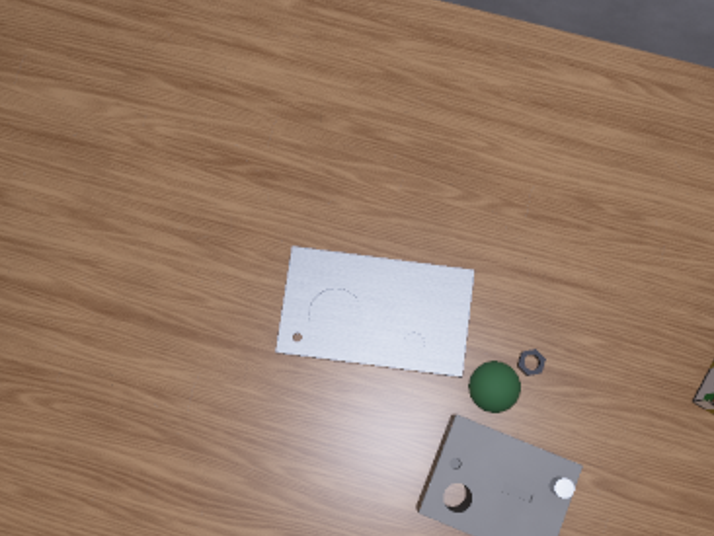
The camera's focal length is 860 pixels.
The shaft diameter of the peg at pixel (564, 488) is 13 millimetres.
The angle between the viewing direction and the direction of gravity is 10°.
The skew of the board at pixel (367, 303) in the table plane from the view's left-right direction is 8°.
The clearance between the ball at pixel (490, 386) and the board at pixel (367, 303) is 7 millimetres.
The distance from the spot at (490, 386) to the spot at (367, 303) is 118 millimetres.
